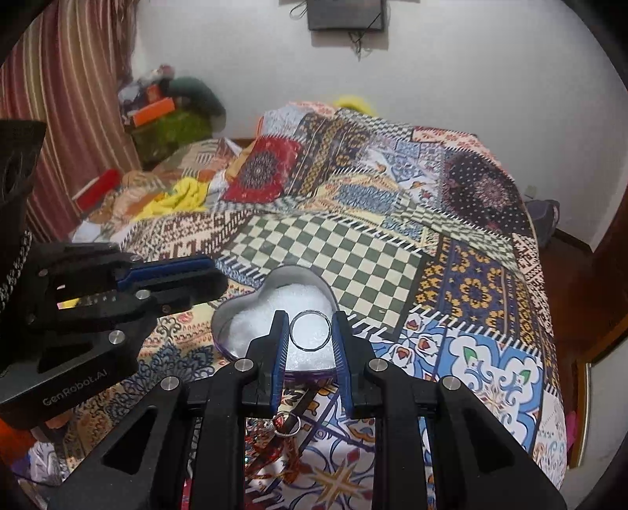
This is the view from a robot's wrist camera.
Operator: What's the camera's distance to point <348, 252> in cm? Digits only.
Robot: 25.6
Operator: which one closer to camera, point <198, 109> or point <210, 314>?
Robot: point <210, 314>
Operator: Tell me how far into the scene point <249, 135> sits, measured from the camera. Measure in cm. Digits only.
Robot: 154.4
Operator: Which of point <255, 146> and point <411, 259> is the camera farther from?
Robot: point <255, 146>
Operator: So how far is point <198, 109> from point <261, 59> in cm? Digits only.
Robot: 55.7
